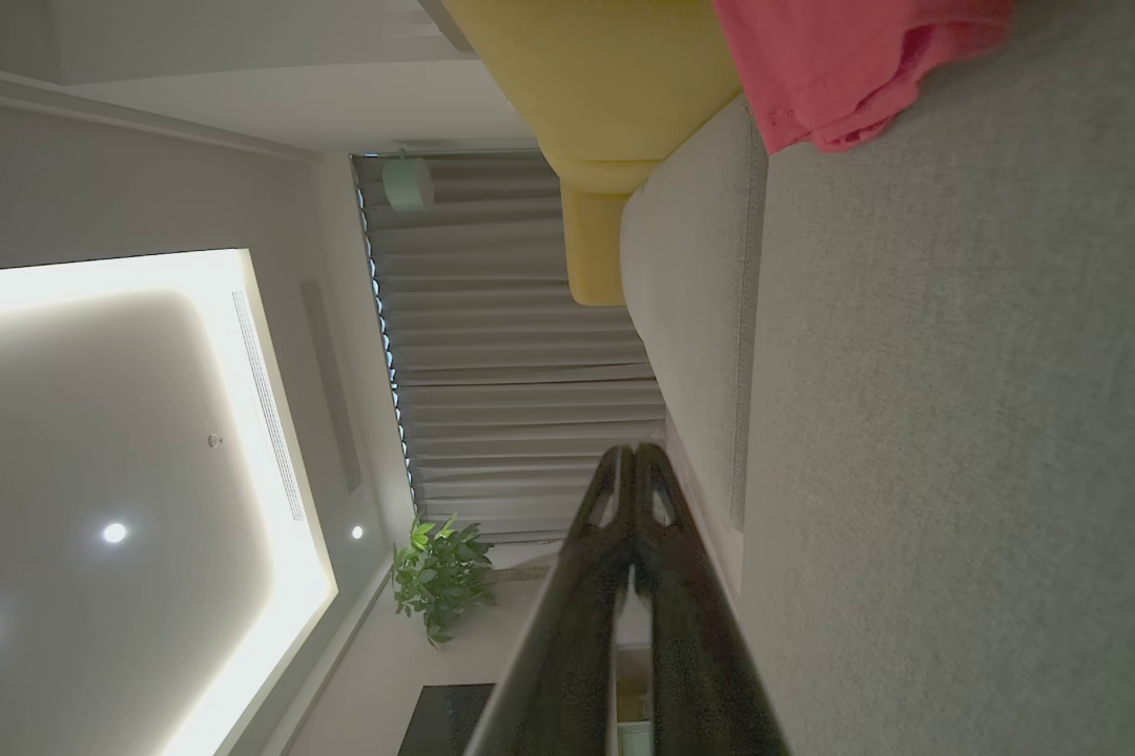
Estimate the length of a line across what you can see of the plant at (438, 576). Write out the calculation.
True span ≈ 70.1 cm
Opposite edges: (396, 612), (480, 542)
Span in pixels = √((480 - 396)² + (612 - 542)²) = 109 px
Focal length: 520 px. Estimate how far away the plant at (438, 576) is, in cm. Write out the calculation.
Depth = focal length · true span / span in pixels = 520 · 70.1 / 109 = 334.4 cm
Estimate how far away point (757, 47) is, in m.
0.22
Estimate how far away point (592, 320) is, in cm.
374.5
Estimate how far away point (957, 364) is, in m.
0.16
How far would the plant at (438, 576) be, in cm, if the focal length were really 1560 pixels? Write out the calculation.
Depth = focal length · true span / span in pixels = 1560 · 70.1 / 109 = 1003.3 cm
